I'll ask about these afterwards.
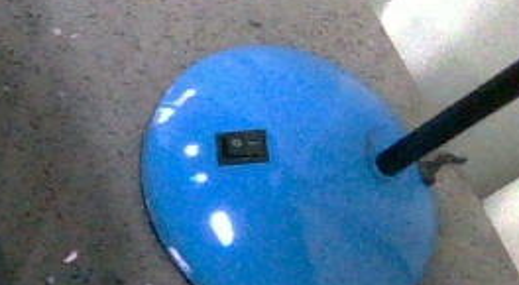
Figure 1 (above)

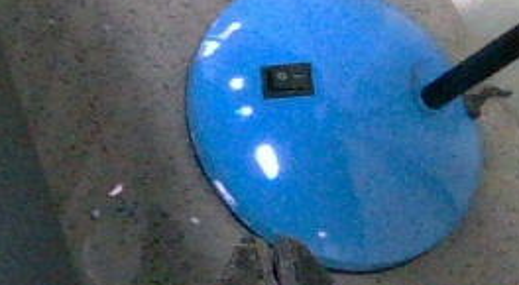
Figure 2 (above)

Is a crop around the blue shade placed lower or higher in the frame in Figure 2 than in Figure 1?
higher
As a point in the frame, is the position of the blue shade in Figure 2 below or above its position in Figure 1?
above
